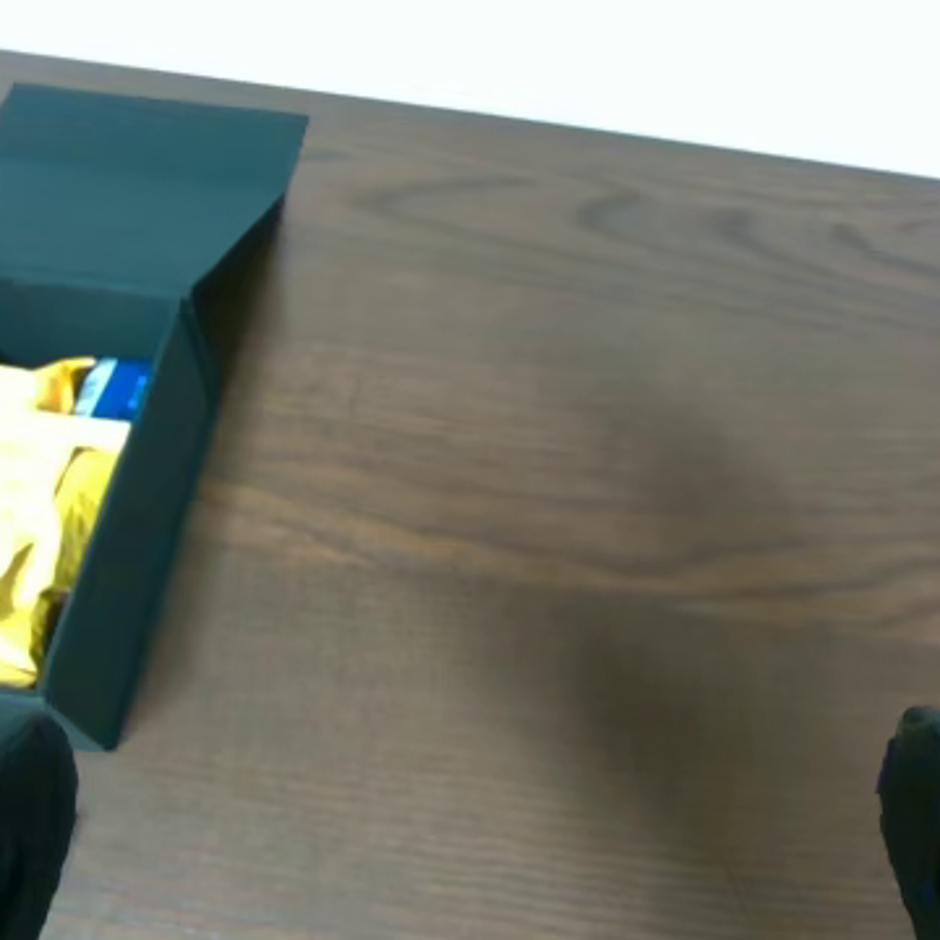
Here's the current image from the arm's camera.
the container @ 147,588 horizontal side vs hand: left
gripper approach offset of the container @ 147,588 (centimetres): 24.2
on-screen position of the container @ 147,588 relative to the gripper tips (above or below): above
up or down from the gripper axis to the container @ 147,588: down
